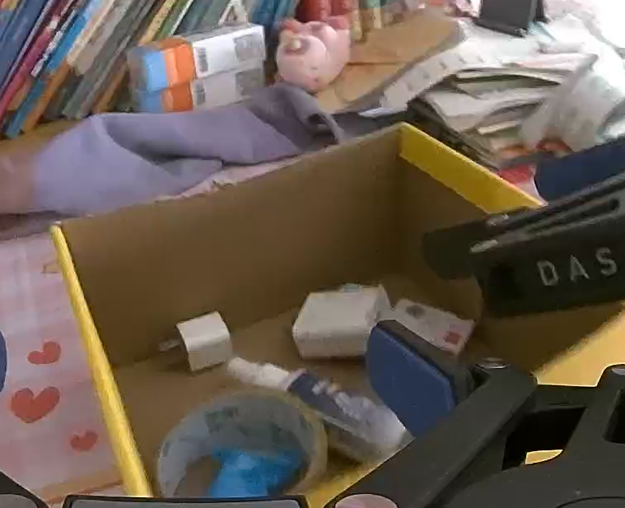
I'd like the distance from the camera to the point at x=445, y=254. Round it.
Approximately 0.21 m
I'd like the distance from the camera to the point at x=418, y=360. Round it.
Approximately 0.12 m
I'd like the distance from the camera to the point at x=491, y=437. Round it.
Approximately 0.08 m
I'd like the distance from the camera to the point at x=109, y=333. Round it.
Approximately 0.37 m
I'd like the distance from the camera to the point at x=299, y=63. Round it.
Approximately 0.63 m
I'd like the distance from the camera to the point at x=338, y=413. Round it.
Approximately 0.32 m
